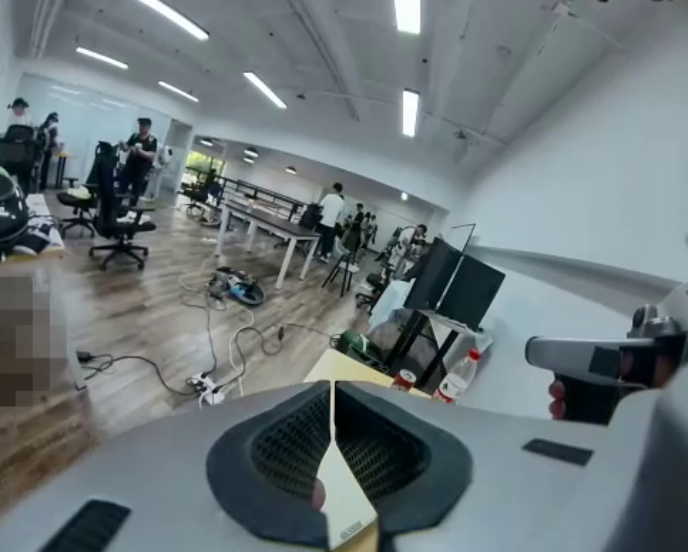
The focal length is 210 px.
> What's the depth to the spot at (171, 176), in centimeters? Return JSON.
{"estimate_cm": 440.6}
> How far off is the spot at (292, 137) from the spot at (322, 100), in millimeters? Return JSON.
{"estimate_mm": 1144}
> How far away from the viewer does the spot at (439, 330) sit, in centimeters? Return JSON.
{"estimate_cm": 293.8}
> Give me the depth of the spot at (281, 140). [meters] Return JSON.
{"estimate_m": 4.670}
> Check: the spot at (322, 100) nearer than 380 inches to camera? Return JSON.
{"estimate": true}
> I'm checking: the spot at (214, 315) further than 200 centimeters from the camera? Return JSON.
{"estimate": false}
